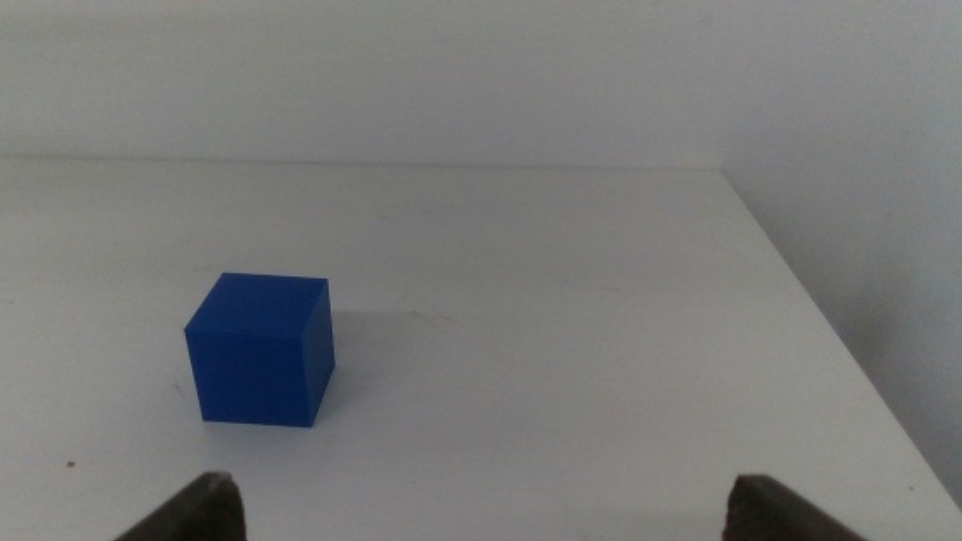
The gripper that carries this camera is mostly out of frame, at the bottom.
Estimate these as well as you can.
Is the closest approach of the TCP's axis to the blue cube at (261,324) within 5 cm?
No.

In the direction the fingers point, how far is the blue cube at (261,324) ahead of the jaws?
Approx. 21.7 cm.

